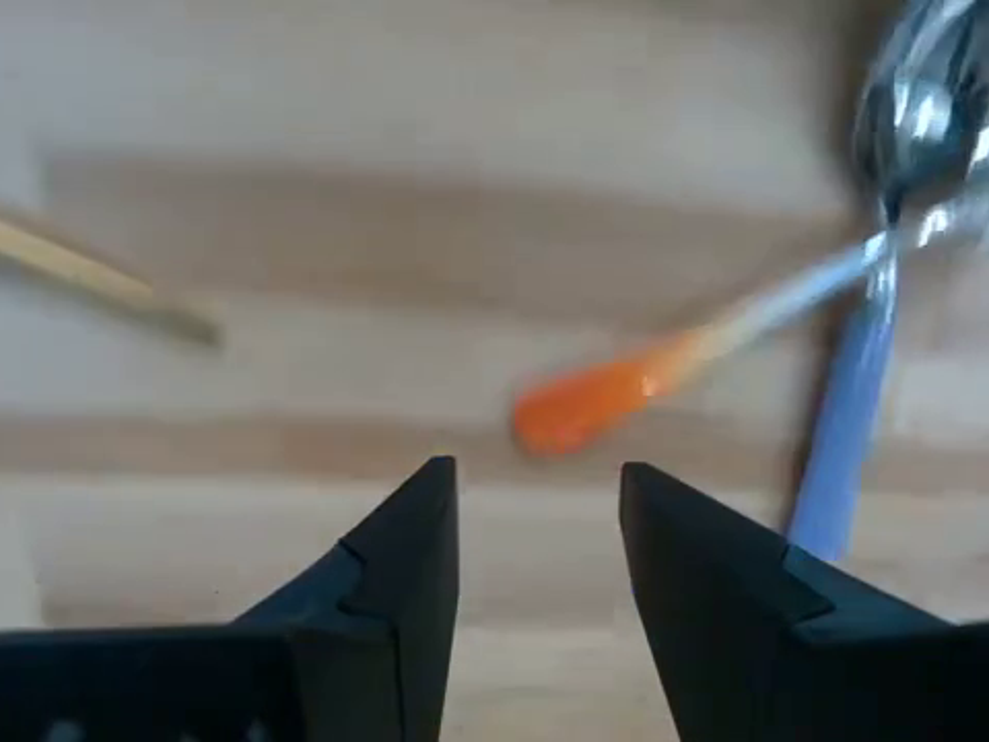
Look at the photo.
Question: In the frame, are the gripper jaws left or right of the red-orange-handled spoon at x=617, y=396?
Answer: Left.

Question: To place the blue-handled spoon at x=847, y=433 at the red-orange-handled spoon at x=617, y=396, which direction across the image would it travel, left or right?
Answer: Left.

Question: Would a 10cm forward shift leave the gripper's fingertips beyond the blue-handled spoon at x=847, y=433? Answer yes or no.
Answer: Yes.

